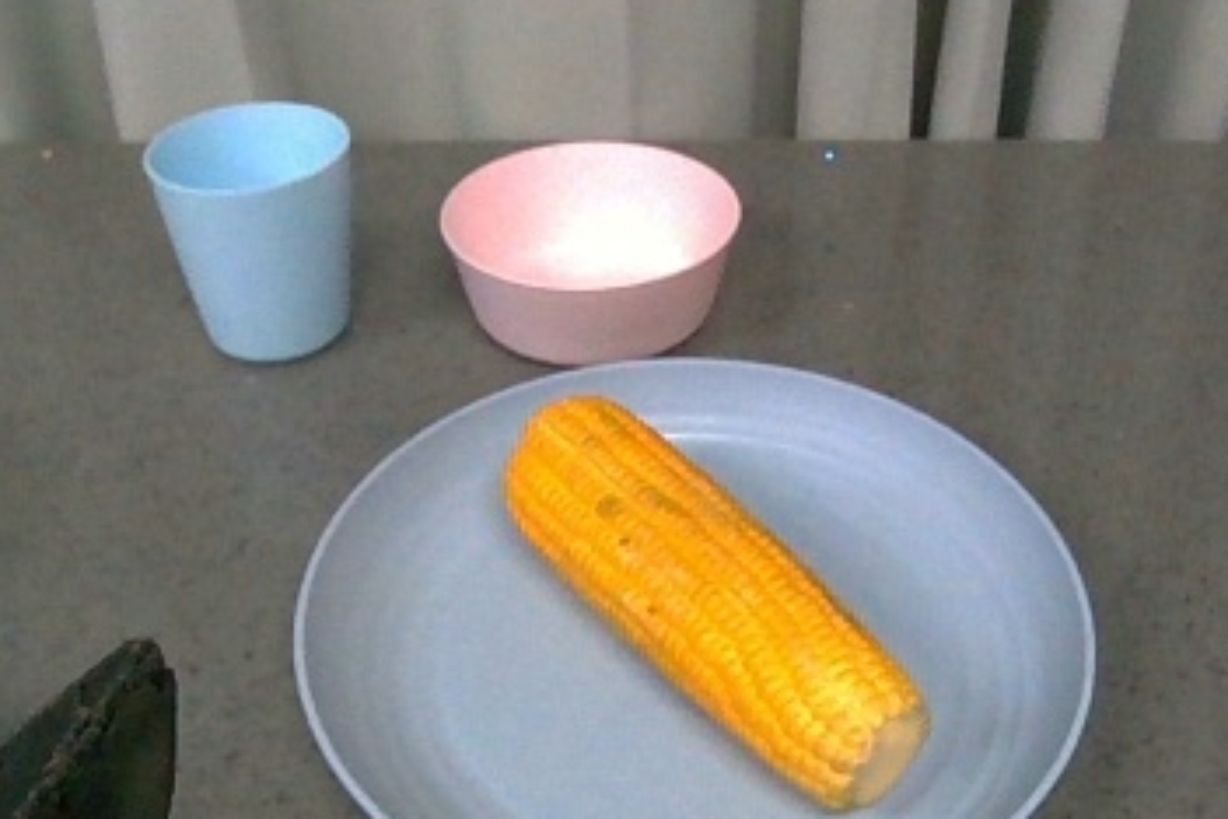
The direction from the corn near x=648, y=537 to the plate near x=484, y=719 in the image: down or up?
Answer: down
Would the corn near x=648, y=537 be narrow enough for fingers opened to 10 cm? Return a boolean.
Answer: true
